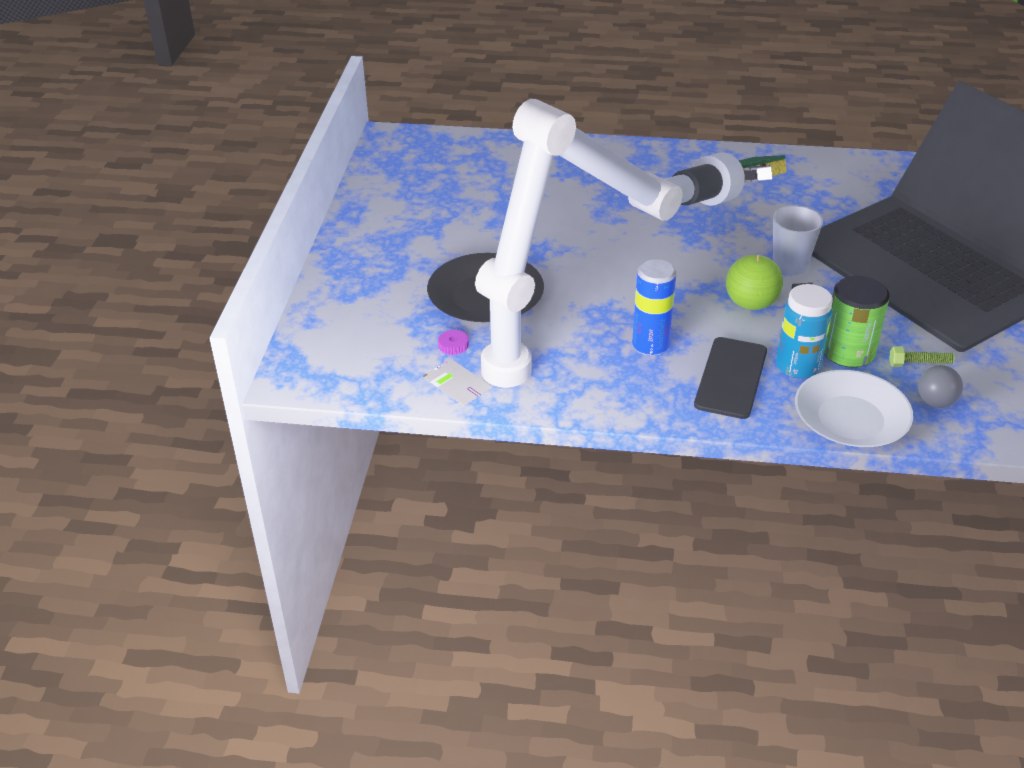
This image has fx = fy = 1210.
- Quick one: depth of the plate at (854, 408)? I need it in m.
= 1.62
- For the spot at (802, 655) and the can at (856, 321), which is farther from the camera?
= spot at (802, 655)
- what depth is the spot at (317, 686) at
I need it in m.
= 2.07
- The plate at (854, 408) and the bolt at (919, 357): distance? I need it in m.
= 0.14
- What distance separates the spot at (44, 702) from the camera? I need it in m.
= 2.05
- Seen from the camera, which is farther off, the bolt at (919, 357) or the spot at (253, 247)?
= spot at (253, 247)
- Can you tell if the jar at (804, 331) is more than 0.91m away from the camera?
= yes
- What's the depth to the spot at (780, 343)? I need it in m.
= 1.66
